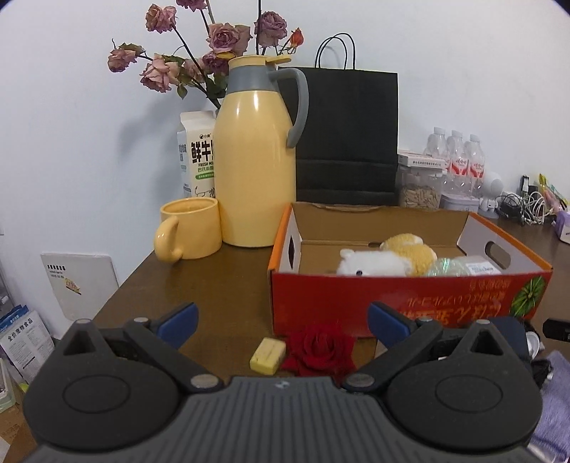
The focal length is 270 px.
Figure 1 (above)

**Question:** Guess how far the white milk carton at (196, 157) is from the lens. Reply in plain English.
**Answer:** It's about 0.460 m away.

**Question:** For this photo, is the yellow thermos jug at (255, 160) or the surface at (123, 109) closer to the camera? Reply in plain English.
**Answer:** The yellow thermos jug at (255, 160) is the nearer one.

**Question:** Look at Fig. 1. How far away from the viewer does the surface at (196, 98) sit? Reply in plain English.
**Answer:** About 0.576 m from the camera.

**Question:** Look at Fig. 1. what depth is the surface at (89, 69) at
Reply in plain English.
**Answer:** Somewhere near 0.517 m.

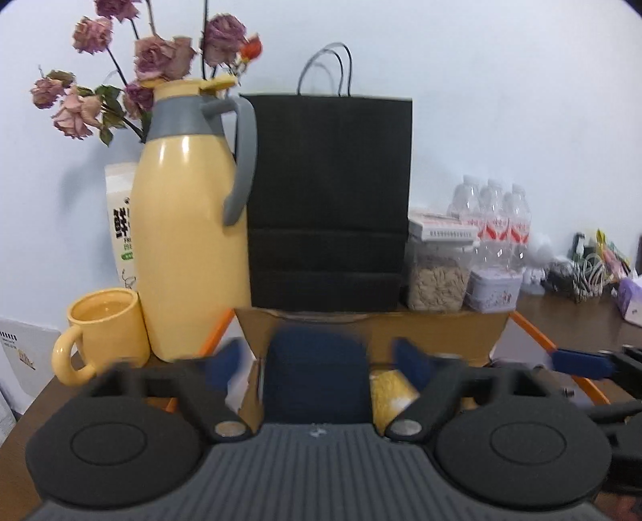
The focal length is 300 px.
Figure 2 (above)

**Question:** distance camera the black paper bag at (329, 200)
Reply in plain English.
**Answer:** I'd say 0.418 m.

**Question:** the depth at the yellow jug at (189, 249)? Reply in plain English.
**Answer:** 0.275 m.

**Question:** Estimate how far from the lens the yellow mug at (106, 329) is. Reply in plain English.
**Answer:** It's roughly 0.253 m from the lens.

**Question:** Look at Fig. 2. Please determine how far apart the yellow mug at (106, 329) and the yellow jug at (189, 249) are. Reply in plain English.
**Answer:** They're about 0.128 m apart.

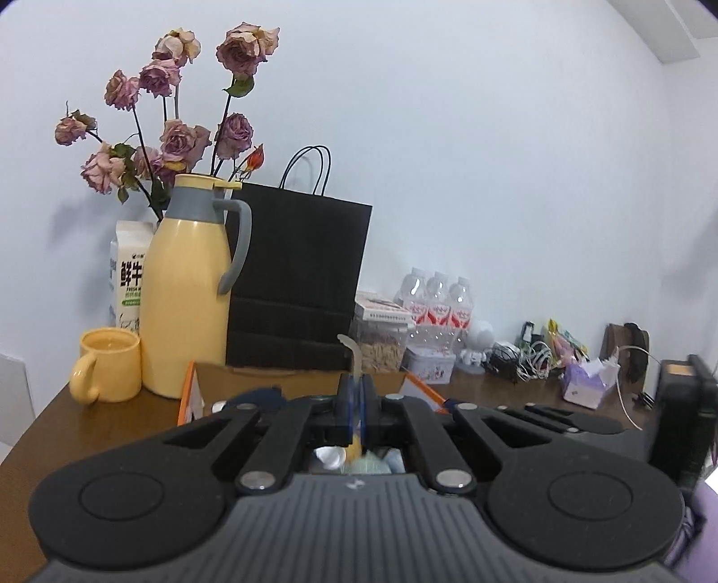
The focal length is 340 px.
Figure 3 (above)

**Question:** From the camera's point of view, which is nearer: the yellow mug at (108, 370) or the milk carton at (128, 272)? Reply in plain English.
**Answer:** Looks like the yellow mug.

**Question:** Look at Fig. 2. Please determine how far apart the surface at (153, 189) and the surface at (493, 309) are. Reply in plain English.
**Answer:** approx 0.532 m

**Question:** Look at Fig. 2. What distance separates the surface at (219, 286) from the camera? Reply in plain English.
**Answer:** Somewhere near 0.300 m.

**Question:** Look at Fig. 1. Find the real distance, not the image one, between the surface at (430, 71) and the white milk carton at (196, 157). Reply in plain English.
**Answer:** About 0.628 m.

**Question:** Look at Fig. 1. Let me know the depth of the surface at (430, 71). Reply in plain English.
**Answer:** About 0.527 m from the camera.

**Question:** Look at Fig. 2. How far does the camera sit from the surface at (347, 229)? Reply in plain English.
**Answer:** That's 0.429 m.

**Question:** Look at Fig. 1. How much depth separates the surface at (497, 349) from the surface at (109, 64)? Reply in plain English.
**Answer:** Something like 0.307 m.

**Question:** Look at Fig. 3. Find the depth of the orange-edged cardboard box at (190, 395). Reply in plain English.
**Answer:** 0.332 m from the camera.

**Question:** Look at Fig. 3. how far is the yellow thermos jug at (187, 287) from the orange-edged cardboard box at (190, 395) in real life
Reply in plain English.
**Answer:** Roughly 0.145 m in a straight line.

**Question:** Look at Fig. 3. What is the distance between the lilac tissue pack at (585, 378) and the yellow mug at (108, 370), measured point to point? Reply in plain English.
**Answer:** Best guess: 0.928 m.

